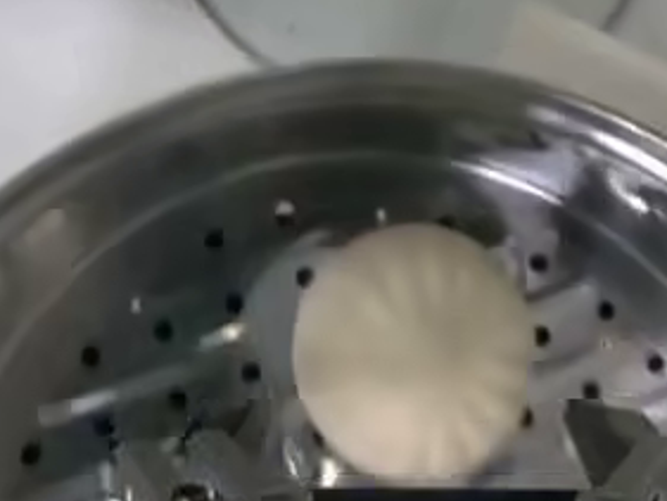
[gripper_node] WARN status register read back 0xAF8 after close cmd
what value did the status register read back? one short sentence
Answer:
The status register read back 0xAF8.
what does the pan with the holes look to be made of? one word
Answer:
Metal
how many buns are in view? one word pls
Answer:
One
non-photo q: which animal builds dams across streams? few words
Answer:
the beaver
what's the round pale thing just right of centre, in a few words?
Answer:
a pleated steamed bun
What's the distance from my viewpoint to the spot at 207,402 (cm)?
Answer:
approx. 25.4 centimeters
